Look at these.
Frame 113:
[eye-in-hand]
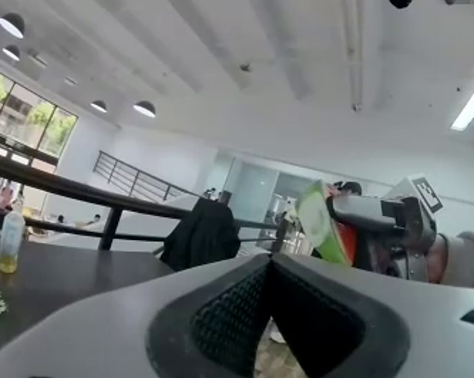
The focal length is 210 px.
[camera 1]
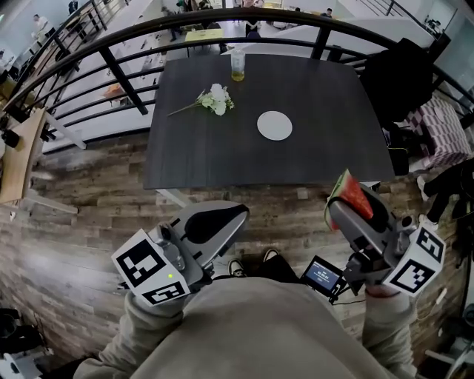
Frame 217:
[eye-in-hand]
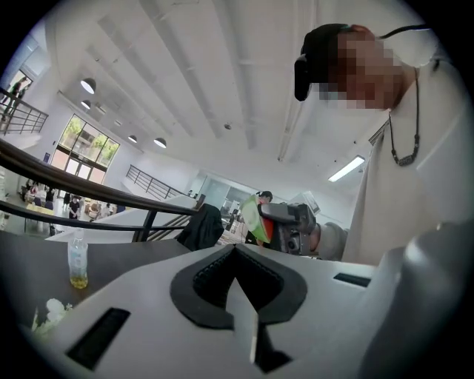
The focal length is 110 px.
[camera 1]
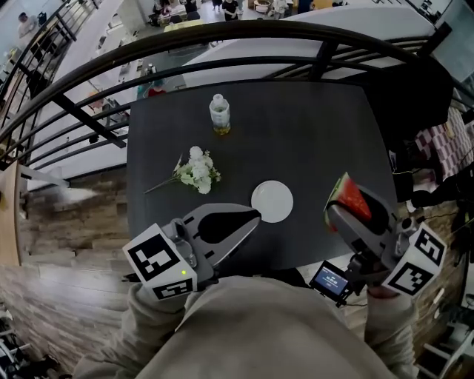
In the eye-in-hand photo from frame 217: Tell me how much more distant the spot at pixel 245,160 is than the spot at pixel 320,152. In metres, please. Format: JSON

{"result_m": 1.54}

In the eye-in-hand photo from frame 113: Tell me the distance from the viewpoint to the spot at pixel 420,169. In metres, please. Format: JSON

{"result_m": 2.71}

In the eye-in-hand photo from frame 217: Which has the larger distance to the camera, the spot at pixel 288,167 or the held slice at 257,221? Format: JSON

{"result": "spot at pixel 288,167"}

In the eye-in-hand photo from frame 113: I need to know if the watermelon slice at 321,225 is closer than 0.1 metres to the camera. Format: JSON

{"result": false}

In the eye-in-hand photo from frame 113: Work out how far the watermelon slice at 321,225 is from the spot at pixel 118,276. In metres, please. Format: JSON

{"result_m": 0.95}

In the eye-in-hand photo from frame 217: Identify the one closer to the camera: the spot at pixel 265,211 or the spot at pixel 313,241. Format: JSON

{"result": "spot at pixel 265,211"}

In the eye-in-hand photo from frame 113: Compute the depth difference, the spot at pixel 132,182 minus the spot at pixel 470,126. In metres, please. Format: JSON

{"result_m": 3.70}

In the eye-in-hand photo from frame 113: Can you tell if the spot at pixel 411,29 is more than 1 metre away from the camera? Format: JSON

{"result": true}

